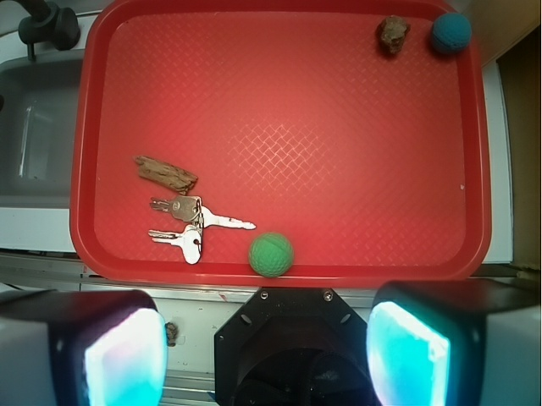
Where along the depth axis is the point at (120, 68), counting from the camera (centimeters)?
28.8 cm.

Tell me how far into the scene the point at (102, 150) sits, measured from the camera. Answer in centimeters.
28.4 cm.

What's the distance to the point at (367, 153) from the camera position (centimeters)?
27.2 cm.

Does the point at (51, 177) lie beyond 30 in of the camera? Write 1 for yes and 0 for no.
0

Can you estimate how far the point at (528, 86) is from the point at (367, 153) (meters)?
0.169 m.

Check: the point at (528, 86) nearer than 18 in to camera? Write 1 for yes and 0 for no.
1

